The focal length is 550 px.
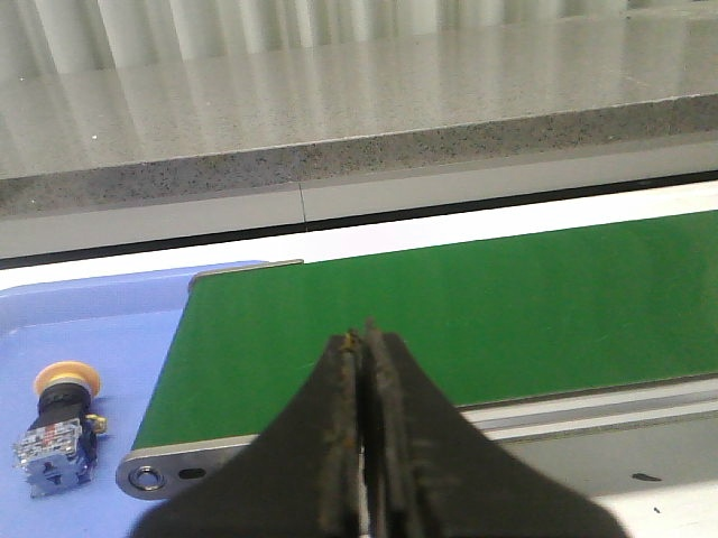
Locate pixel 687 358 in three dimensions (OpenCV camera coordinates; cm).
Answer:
(15.4, 5.4, 26.1)

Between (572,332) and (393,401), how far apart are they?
0.749ft

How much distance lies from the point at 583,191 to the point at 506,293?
305mm

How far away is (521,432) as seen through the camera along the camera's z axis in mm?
253

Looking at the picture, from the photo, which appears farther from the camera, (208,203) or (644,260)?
(208,203)

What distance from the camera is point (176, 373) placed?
294 millimetres

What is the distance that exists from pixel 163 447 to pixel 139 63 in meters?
0.904

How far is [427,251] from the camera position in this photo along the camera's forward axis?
1.236ft

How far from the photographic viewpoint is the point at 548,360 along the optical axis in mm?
271

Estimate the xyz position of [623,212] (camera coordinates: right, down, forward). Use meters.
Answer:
(0.237, -0.029, 0.499)

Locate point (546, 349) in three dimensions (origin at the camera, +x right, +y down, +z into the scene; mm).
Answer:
(94, 53, 278)

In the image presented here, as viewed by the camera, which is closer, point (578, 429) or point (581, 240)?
point (578, 429)

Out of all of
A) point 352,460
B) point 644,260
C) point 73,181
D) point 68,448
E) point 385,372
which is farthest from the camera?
point 73,181

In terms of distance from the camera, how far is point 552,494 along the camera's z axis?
6.3 cm

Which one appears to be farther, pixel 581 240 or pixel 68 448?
pixel 581 240

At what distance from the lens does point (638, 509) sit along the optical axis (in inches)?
10.46

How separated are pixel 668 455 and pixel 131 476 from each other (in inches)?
9.92

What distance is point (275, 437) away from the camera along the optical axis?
0.077 metres

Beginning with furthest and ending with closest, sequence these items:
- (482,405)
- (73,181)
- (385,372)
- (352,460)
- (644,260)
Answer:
1. (73,181)
2. (644,260)
3. (482,405)
4. (385,372)
5. (352,460)

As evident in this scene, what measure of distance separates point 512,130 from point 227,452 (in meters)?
0.411

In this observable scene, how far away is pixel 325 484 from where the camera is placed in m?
0.064

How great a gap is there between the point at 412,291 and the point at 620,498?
0.150 meters

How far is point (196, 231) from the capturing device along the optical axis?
0.562 metres
